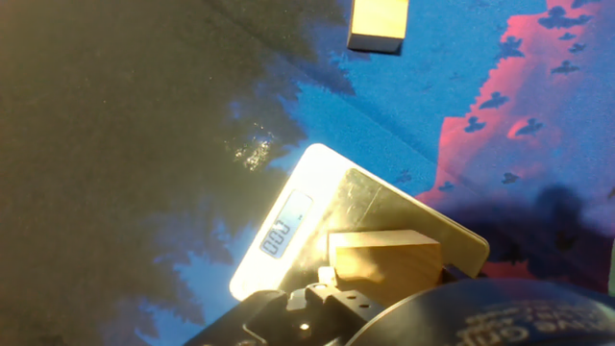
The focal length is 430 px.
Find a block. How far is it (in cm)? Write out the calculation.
Pixel: (379, 19)
Endpoints: (351, 22), (405, 27)
Span in pixels = sqrt((405 - 351)^2 + (27 - 22)^2) = 54 px
Actual span ≈ 3.1 cm
Depth = focal length * actual span / span in pixels = 430 * 3.1 / 54 = 24.7 cm
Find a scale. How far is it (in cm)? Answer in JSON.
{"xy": [336, 200], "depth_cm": 26.1}
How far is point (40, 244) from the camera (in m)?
0.269
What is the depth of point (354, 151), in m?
0.273
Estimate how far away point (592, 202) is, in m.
0.276
